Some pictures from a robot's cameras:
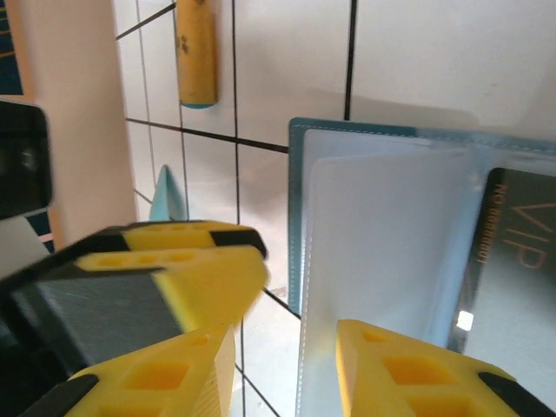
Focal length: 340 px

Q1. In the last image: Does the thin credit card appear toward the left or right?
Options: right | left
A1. right

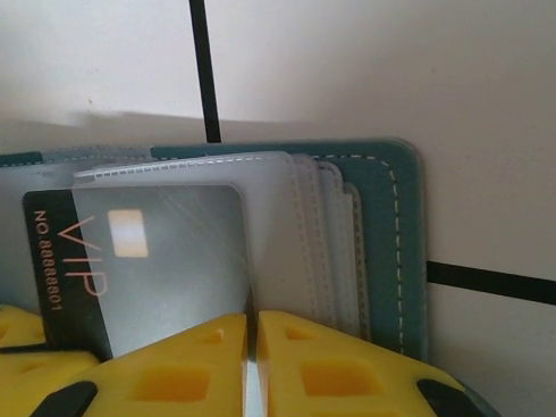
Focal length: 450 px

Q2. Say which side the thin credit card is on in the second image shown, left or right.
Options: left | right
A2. left

